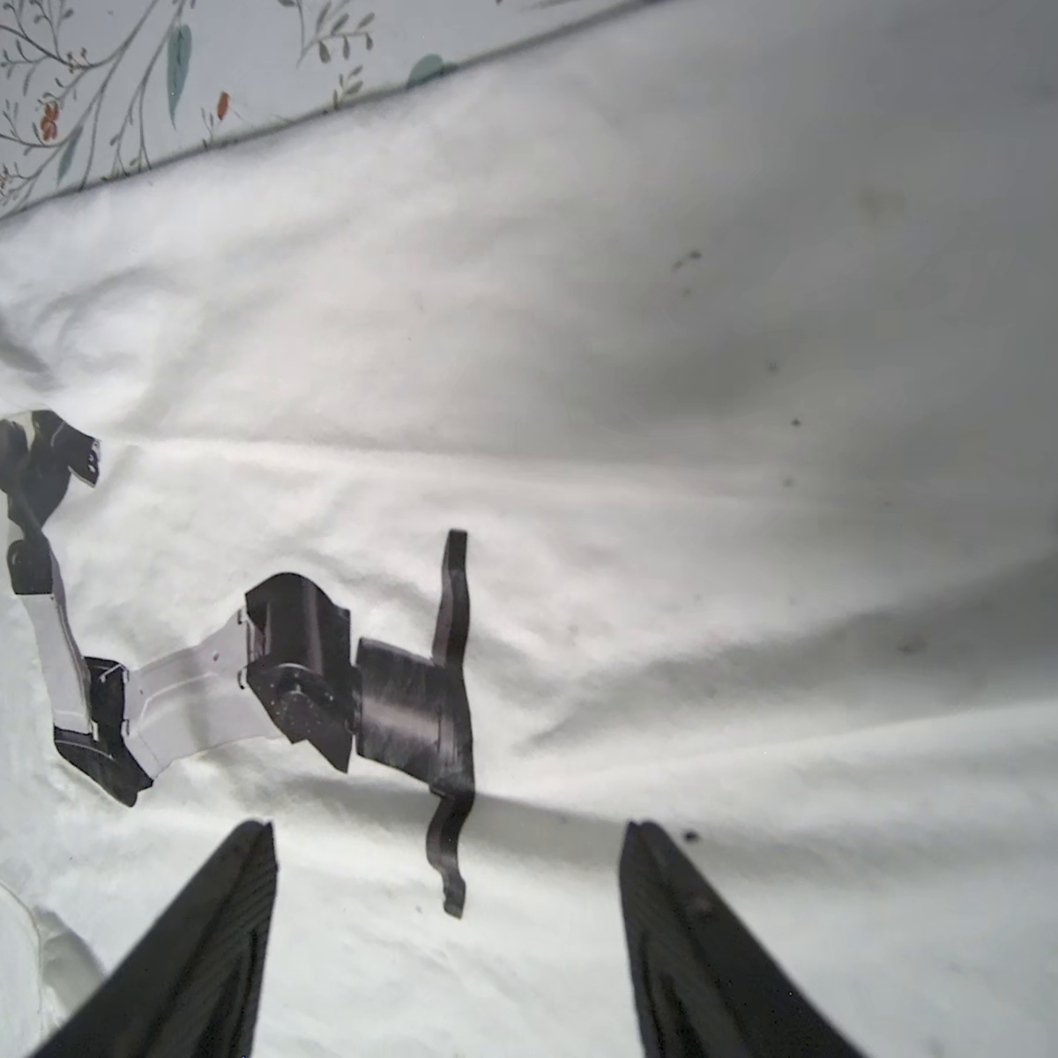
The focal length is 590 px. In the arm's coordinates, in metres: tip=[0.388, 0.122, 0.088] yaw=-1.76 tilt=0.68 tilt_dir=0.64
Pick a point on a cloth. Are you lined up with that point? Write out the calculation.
Cloth: pixel (817, 314)
Going straight down, the gripper lands at: (585, 710)
Gap right in the image ~ 0.051 m
Gap up in the image ~ 0.089 m
Image right, in the arm's axes = (cos(yaw), sin(yaw)) = (cos(-1.76), sin(-1.76)) = (-0.188, -0.982)
Image up, in the arm's axes = (-sin(yaw), cos(yaw)) = (0.982, -0.188)
Move = gap right * image right + gap up * image up = 0.051 * (-0.188, -0.982) + 0.089 * (0.982, -0.188) = (0.078, -0.067) m
Goal = tip + move = (0.388, 0.122) + (0.078, -0.067) = (0.466, 0.055) m
Distance to move = sqrt(0.078**2 + (-0.067)**2) = 0.103 m
Lined up (within 0.02 m)? 0.103 >= 0.02, so no
